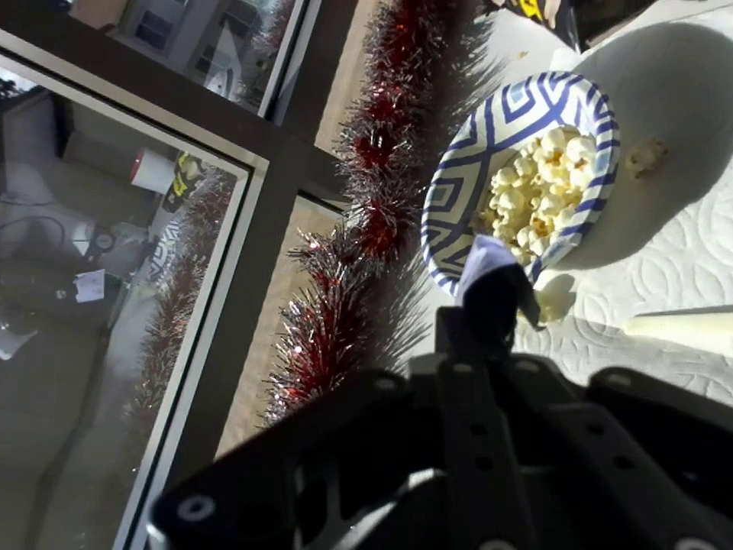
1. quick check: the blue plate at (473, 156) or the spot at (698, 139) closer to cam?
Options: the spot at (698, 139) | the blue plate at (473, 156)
the spot at (698, 139)
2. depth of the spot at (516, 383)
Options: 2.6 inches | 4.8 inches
4.8 inches
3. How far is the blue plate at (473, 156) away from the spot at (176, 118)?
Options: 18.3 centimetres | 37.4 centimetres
37.4 centimetres
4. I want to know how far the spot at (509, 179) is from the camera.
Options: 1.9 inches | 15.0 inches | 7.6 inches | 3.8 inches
15.0 inches
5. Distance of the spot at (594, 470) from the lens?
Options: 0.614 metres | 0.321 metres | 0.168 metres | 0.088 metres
0.088 metres
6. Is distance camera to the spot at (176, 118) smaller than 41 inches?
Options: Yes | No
Yes
